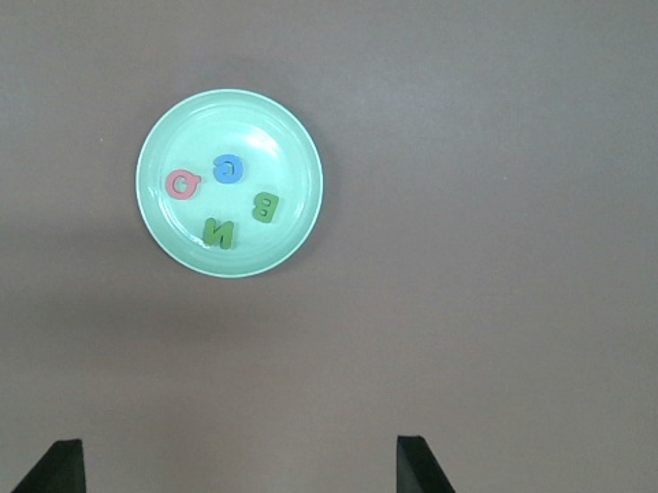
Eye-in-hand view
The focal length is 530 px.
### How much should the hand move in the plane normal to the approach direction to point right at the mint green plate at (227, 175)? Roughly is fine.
left 0.04 metres, then up 0.10 metres

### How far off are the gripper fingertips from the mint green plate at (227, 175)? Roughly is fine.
0.44 metres

